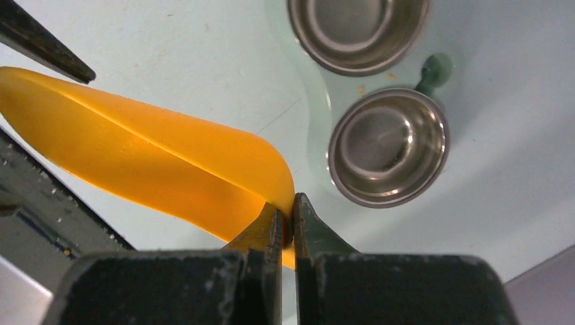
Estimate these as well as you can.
Looking at this photo, what's the depth of the point at <64, 126> in cm? Leave out the unit.
10.6
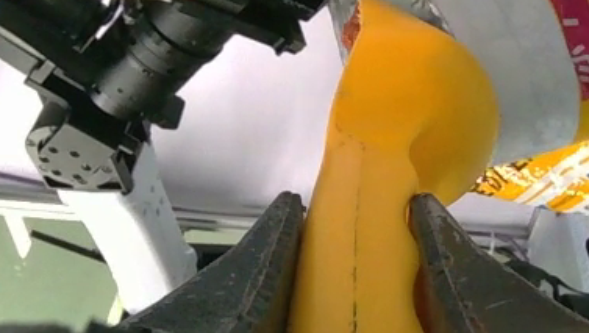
Looking at this photo, what's the depth of the point at <292, 75> in cm? Leave out the unit.
83.2
